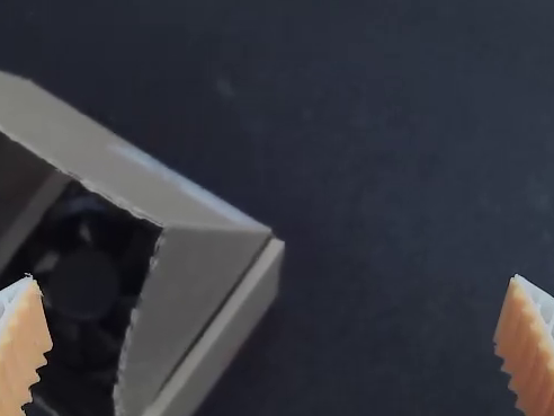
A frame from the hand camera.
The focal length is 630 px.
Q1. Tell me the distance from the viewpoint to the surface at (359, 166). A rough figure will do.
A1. roughly 41 cm

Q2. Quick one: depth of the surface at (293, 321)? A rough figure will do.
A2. roughly 36 cm

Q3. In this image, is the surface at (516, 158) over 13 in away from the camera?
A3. yep

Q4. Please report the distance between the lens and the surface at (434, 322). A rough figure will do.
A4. roughly 36 cm

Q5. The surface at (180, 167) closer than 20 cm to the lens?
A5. nope

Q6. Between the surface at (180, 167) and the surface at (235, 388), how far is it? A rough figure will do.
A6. roughly 15 cm

